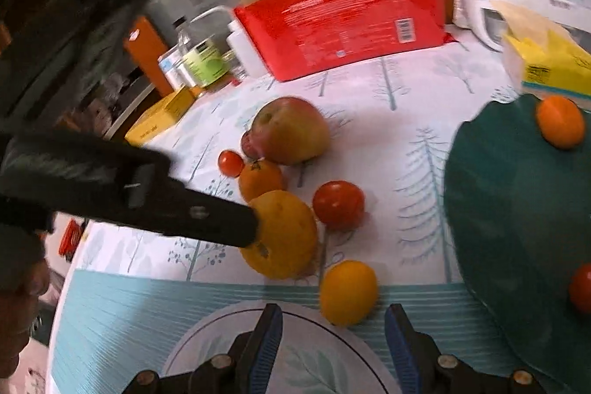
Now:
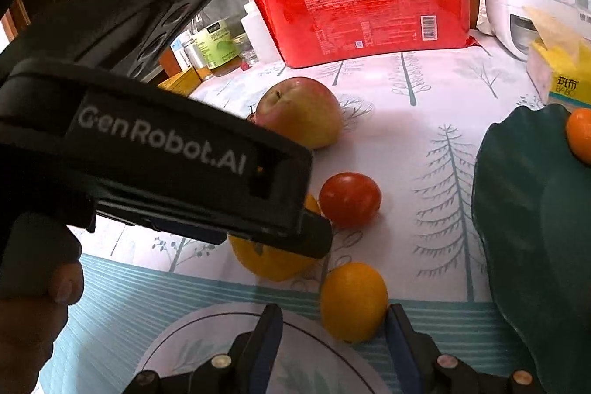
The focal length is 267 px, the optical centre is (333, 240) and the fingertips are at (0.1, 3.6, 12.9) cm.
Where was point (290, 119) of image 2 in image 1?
[280, 137]
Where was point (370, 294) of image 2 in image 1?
[361, 284]
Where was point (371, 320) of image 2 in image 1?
[364, 306]
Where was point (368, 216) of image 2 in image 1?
[356, 217]
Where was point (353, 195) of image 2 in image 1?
[341, 200]
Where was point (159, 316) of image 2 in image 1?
[179, 320]
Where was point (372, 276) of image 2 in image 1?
[358, 267]
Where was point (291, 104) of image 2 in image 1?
[280, 124]
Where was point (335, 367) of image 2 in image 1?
[335, 348]
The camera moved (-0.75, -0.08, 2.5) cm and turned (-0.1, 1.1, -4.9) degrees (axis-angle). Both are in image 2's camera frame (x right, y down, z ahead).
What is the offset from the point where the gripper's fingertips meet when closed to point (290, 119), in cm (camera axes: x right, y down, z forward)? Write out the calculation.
Match in image 1: (280, 137)
Lens distortion: too large to triangulate
Depth by eye ≈ 17.0 cm
Right of the camera ≈ -3.0 cm
Down from the camera ≈ -8.4 cm
From the fingertips = (right, down, depth) - fingertips = (-3.0, -8.4, 17.0) - (0.1, 3.6, 12.9) = (-3.1, -12.0, 4.1) cm
Between the fingers? no
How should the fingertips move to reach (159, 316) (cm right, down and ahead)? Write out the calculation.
Match in image 1: (179, 320)
Lens distortion: too large to triangulate
Depth by eye ≈ 16.4 cm
Right of the camera ≈ -13.1 cm
Down from the camera ≈ 5.7 cm
From the fingertips = (right, down, depth) - fingertips = (-13.1, 5.7, 16.4) - (0.1, 3.6, 12.9) = (-13.2, 2.1, 3.5) cm
Between the fingers? no
